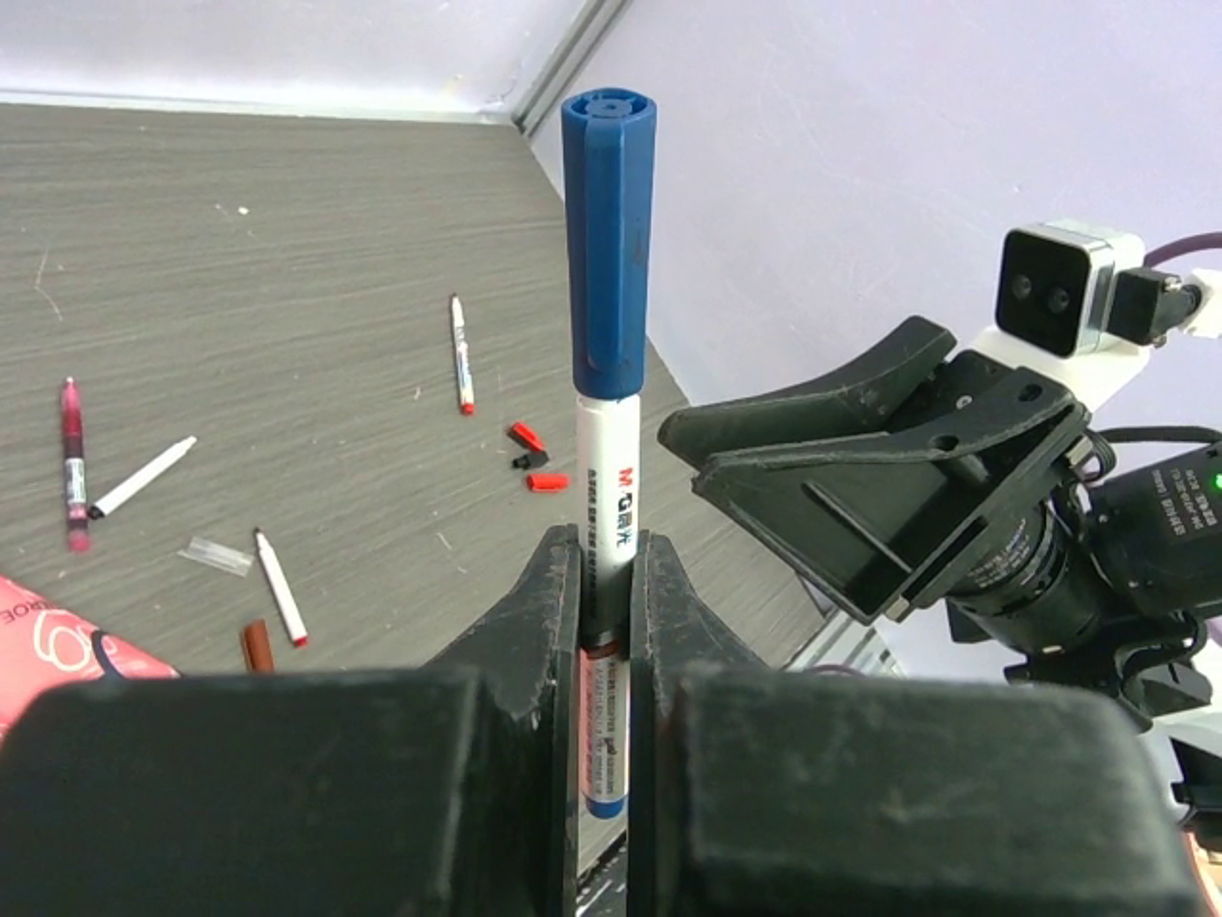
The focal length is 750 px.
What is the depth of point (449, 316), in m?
0.715
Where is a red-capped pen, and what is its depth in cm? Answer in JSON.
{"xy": [69, 402], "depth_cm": 47.5}
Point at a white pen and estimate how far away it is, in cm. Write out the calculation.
Position in the image: (172, 457)
Edges: (89, 518), (195, 439)
Size in the image = √((195 − 89)² + (518 − 439)²) = 132 px
Real size ≈ 8.2 cm
Depth = focal length × real size / size in the image = 750 × 8.2 / 132 = 46.6 cm
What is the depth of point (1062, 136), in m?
0.625
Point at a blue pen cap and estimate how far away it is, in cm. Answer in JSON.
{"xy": [608, 125], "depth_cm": 9.2}
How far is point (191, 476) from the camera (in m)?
0.506
